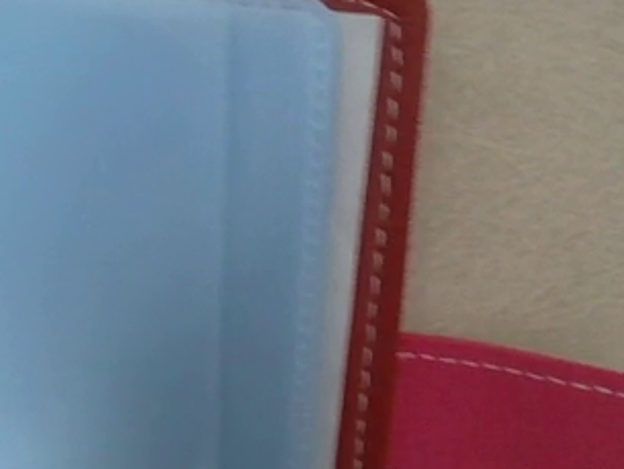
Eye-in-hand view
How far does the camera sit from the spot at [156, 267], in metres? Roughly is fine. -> approximately 0.09m
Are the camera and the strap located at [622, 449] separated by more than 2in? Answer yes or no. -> yes
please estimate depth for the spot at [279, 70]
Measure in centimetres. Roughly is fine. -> approximately 9cm
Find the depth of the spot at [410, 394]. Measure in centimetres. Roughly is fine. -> approximately 10cm
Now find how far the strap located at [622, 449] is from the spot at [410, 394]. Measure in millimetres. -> approximately 29mm
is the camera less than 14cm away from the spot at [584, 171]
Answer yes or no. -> yes
